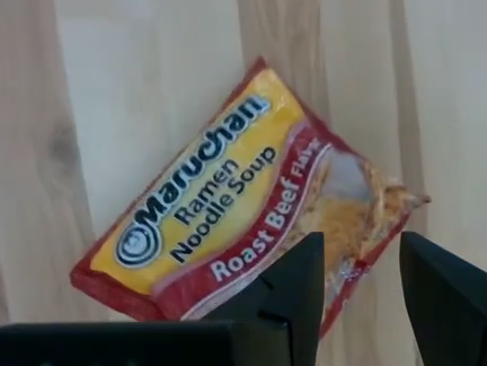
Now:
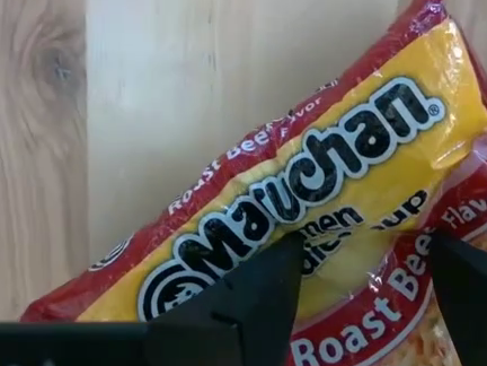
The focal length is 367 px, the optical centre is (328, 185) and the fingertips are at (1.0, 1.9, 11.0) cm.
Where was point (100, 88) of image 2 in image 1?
[87, 156]
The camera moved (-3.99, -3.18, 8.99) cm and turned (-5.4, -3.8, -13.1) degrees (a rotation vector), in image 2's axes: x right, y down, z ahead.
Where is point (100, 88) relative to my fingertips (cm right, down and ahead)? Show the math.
Match in image 1: (87, 156)
Lens distortion: small, but the parallax is too slight for a reliable depth
Depth by eye ≈ 9.7 cm
Right of the camera = (x − centre x) × depth / focal length = (100 − 328) × 9.7 / 367 = -6.0 cm
Down from the camera = (y − centre y) × depth / focal length = (88 − 185) × 9.7 / 367 = -2.6 cm
From the fingertips = (right, down, depth) − fingertips = (-6.0, -2.6, 9.7) − (1.0, 1.9, 11.0) = (-7.0, -4.5, -1.3) cm
Between the fingers? no
